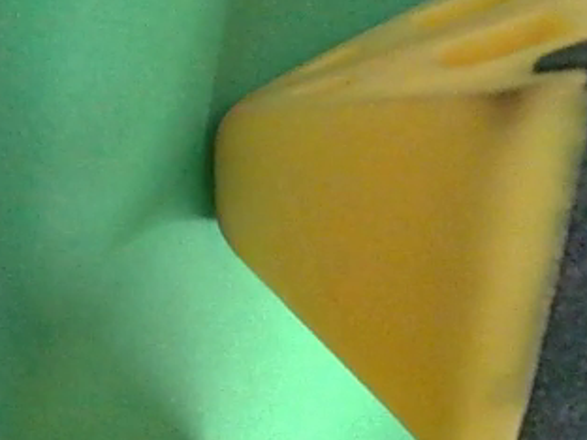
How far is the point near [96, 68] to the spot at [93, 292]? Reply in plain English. Close to 22 mm.
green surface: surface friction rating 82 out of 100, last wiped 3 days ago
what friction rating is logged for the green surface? 82 out of 100
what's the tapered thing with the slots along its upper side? It looks like a yellow plastic gripper finger, though I can't be certain.
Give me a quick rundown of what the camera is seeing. A yellow-orange wedge-shaped piece with a rounded tip comes in from the right, over or against a plain green surface. There's a dark grey area along the right edge. The view is close up and a bit blurry, with uneven light on the green.
